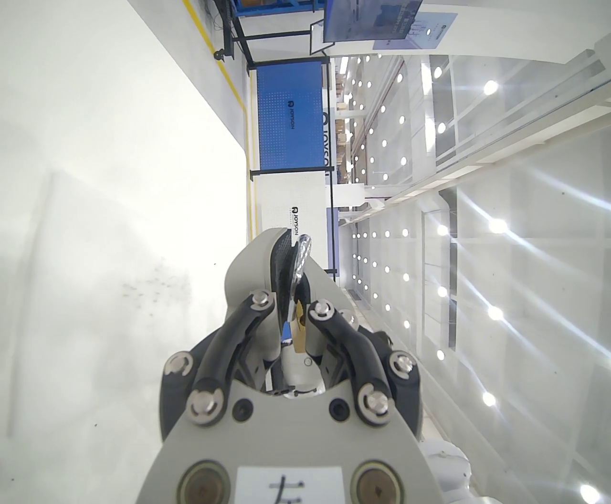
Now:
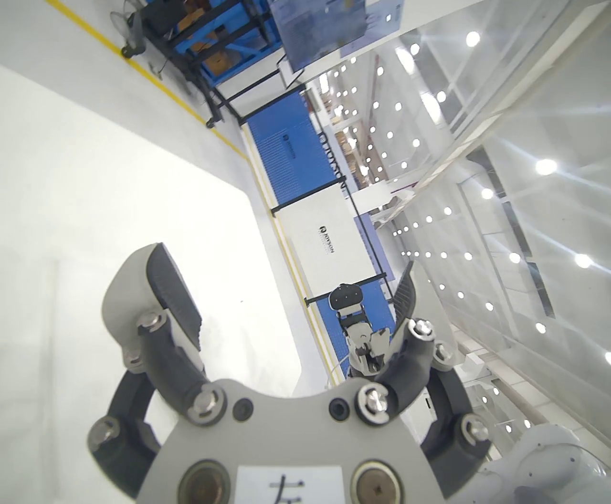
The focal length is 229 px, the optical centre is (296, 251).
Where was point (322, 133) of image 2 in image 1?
[326, 114]
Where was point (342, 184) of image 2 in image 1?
[327, 173]
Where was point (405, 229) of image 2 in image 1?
[364, 235]
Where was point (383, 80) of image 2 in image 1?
[398, 88]
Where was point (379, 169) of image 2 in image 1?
[362, 171]
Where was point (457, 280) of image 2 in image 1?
[389, 294]
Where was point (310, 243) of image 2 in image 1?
[278, 218]
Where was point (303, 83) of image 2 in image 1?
[328, 56]
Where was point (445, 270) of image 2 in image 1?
[383, 283]
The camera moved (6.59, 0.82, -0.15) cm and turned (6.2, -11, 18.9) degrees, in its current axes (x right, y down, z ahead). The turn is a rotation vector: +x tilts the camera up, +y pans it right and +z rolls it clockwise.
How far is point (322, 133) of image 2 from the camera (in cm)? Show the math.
Match in image 1: (326, 114)
Lens distortion: small
Corrected for the turn = (326, 114) rotated by (-6.2, 11, -18.9) degrees = (327, 133)
Disparity in x = 327 - 322 = 5 px, too small to triangulate
Depth ~ 292.0 cm
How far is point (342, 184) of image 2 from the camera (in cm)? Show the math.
Match in image 1: (327, 173)
Lens distortion: small
Corrected for the turn = (327, 173) rotated by (-6.2, 11, -18.9) degrees = (347, 184)
Disparity in x = 347 - 342 = 5 px, too small to triangulate
Depth ~ 289.0 cm
